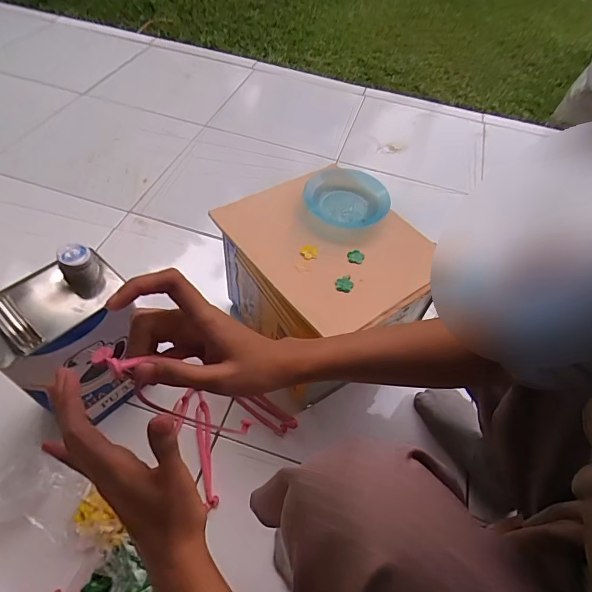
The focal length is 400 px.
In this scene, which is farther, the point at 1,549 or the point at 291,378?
the point at 1,549

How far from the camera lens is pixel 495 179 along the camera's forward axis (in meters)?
1.21

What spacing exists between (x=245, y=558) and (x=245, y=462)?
12.4 centimetres

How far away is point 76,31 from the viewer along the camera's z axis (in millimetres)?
1369

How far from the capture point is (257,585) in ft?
1.74

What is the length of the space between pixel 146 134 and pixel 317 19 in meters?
1.52

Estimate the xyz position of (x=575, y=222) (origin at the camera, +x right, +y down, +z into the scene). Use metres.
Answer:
(0.942, -0.249, 1.356)

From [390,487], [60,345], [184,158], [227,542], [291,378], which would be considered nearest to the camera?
[390,487]

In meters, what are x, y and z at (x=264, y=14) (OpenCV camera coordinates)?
(-0.163, -1.449, 2.072)

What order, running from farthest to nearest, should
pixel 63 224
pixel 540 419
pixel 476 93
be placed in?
pixel 476 93
pixel 63 224
pixel 540 419

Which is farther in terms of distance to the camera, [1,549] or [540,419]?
[1,549]

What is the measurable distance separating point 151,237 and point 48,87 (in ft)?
2.27

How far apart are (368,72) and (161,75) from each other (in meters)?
0.97

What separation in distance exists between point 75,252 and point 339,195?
1.219 feet

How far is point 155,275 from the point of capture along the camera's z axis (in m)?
0.25

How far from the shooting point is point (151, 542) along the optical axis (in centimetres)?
26.2

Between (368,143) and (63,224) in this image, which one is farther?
(368,143)

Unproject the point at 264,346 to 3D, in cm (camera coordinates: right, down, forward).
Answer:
(-2.3, 3.8, 30.2)

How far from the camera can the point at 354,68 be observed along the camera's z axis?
182.2 centimetres

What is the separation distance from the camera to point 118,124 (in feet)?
3.42

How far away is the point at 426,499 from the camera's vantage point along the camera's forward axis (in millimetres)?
238

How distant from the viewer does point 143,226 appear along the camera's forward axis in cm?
88.2

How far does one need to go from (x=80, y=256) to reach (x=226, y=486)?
0.38m
